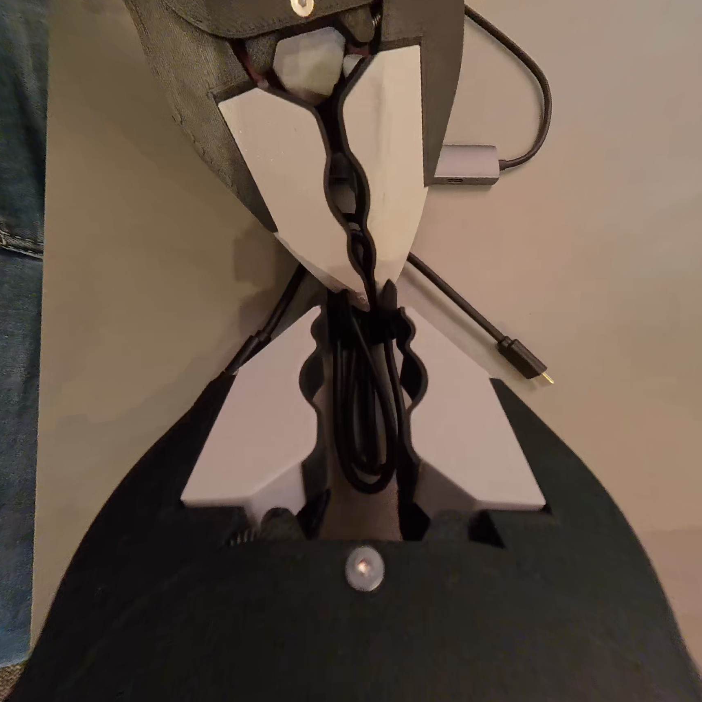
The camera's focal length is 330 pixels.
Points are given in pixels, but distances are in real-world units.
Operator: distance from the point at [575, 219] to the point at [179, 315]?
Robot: 22.5cm.
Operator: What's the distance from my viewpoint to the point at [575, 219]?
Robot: 18.6cm.
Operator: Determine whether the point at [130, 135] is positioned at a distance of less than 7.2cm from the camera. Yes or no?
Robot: No.
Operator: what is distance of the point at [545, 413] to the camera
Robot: 16.5cm.
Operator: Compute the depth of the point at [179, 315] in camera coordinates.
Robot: 16.4cm.
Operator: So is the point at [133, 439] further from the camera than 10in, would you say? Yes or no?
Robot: No.
